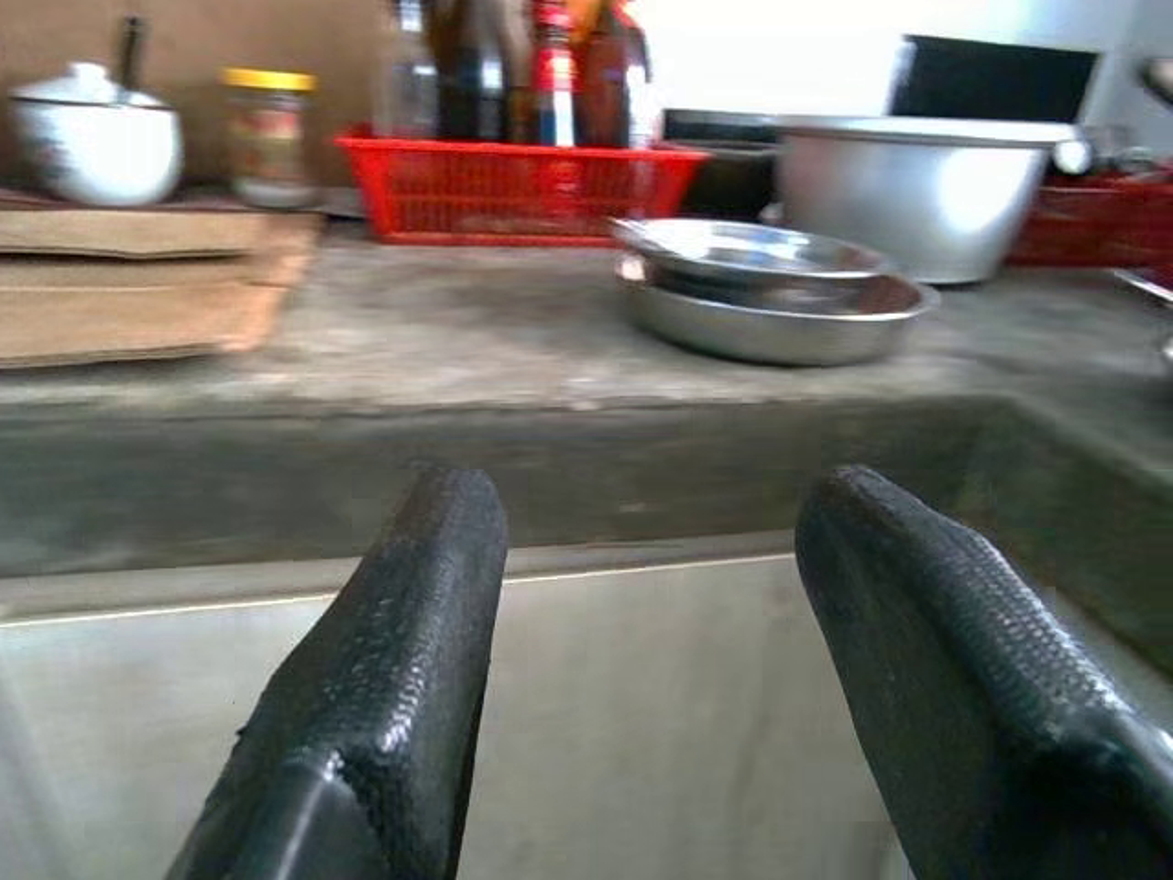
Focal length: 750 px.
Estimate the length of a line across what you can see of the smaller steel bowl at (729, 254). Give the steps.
True size ≈ 14.9 cm
Opposite edges: (623, 245), (893, 269)
Size in pixels = √((893 − 623)² + (269 − 245)²) = 271 px
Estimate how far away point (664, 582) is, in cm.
38.4
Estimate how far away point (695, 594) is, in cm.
39.3
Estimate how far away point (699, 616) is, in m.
0.401
